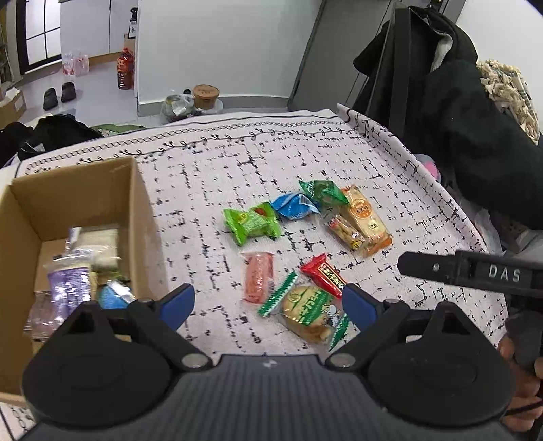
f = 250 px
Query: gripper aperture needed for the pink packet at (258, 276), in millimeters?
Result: roughly 29 millimeters
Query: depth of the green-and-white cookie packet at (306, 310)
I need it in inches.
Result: roughly 8.7 inches
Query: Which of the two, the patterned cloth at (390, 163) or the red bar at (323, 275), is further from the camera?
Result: the patterned cloth
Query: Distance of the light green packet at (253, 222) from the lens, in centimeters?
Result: roughly 26.8 centimeters
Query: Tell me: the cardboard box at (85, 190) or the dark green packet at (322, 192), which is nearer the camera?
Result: the cardboard box
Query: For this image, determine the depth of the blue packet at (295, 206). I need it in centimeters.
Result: roughly 29.8 centimeters
